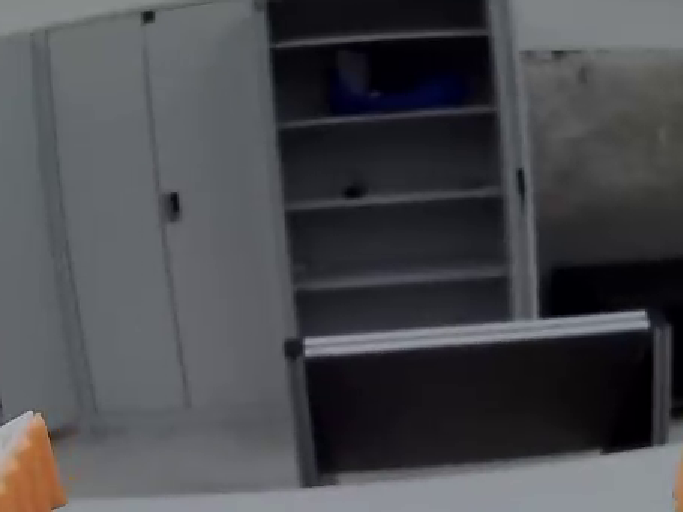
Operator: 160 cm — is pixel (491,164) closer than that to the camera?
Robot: no
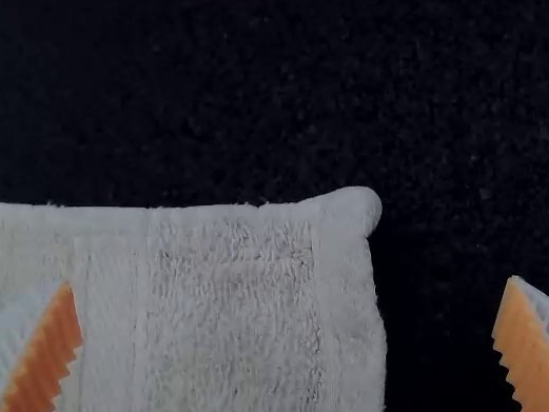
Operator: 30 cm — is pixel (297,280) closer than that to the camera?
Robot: yes
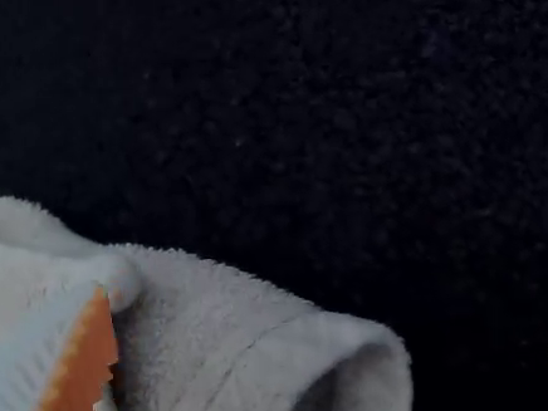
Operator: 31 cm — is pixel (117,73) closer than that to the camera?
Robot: yes
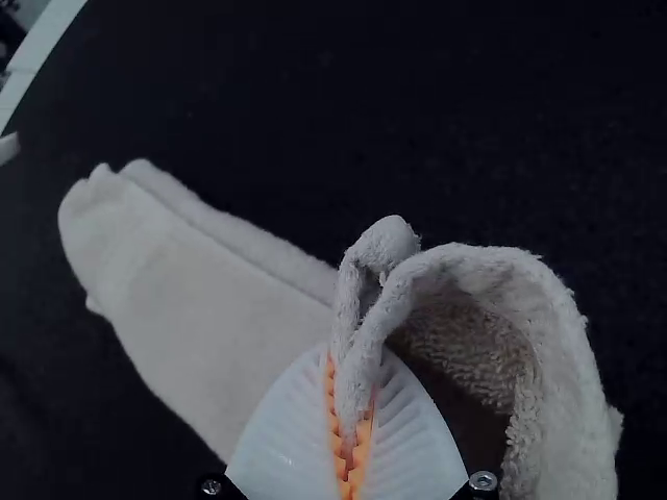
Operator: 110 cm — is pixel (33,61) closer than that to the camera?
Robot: yes
